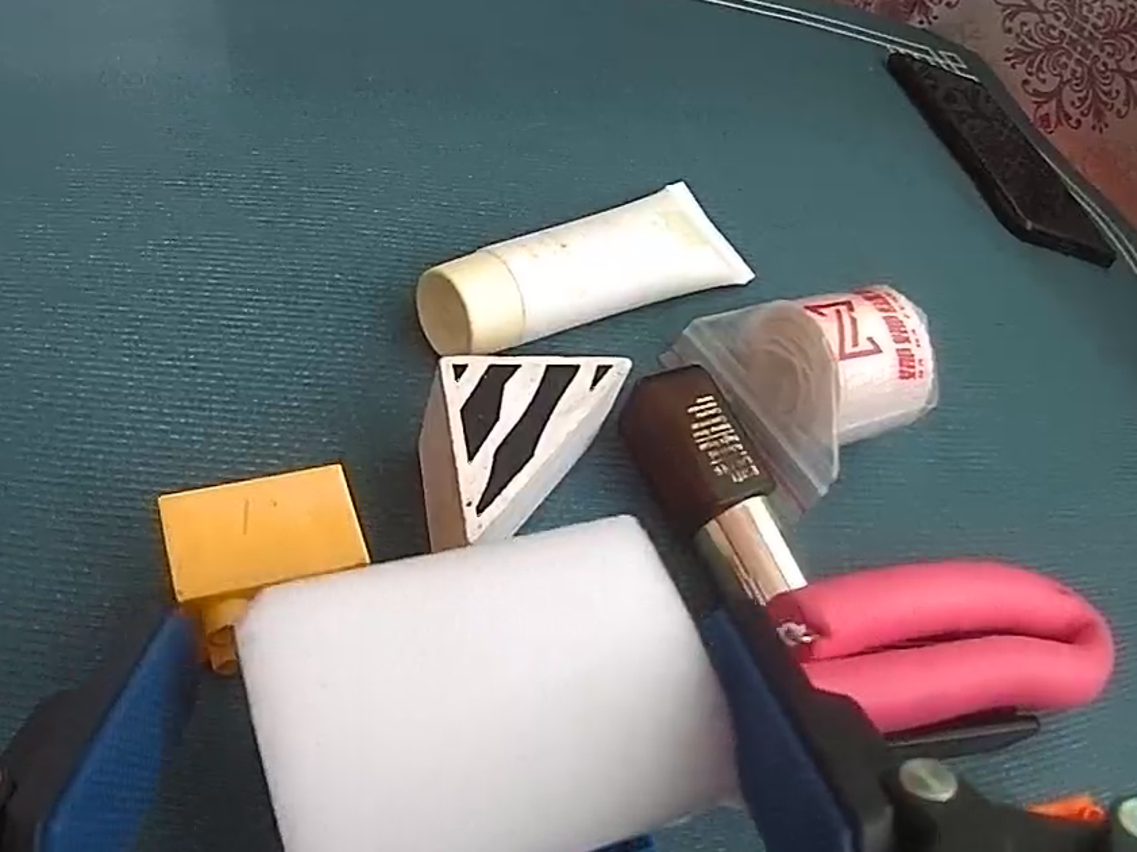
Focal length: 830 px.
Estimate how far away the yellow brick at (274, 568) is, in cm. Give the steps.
Actual span ≈ 3.2 cm
Edge pixels: (171, 589), (368, 549)
Apparent span = √((368 − 171)² + (589 − 549)²) = 201 px
Distance = focal length × actual span / apparent span = 830 × 3.2 / 201 = 13.2 cm
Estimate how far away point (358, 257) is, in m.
0.22
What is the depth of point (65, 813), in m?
0.07
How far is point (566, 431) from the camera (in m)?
0.15
